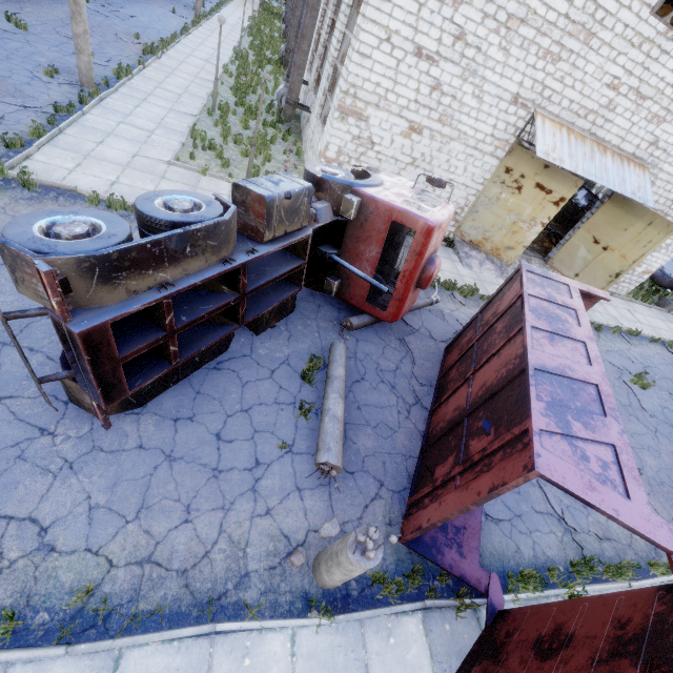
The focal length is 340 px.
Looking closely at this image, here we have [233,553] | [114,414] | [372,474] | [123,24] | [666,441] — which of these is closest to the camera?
[233,553]

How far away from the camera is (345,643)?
4.54 meters

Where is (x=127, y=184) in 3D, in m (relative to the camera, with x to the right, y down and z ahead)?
(-5.97, -4.35, 9.62)

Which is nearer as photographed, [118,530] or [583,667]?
[583,667]

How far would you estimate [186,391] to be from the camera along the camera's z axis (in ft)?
20.1

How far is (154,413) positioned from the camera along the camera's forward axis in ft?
18.6

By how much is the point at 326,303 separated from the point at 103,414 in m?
5.70

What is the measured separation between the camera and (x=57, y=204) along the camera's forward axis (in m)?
8.11

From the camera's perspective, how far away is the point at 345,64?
10695 millimetres

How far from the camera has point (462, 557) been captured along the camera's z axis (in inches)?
226

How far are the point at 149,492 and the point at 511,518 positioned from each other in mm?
6634

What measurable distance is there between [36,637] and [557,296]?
372 inches

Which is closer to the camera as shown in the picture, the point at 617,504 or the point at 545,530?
the point at 617,504

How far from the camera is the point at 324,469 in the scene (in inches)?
228

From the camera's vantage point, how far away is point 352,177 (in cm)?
834

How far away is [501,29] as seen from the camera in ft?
32.3

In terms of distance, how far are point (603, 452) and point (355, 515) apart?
12.2 ft

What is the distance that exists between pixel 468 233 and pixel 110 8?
2595 centimetres

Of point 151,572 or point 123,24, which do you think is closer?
point 151,572

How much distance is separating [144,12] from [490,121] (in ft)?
88.4

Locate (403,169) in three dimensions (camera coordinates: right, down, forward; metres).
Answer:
(2.49, -6.21, 12.55)

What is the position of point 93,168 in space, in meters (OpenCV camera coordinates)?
(-6.91, -4.76, 9.55)

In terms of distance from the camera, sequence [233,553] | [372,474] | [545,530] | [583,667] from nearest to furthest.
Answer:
1. [583,667]
2. [233,553]
3. [372,474]
4. [545,530]
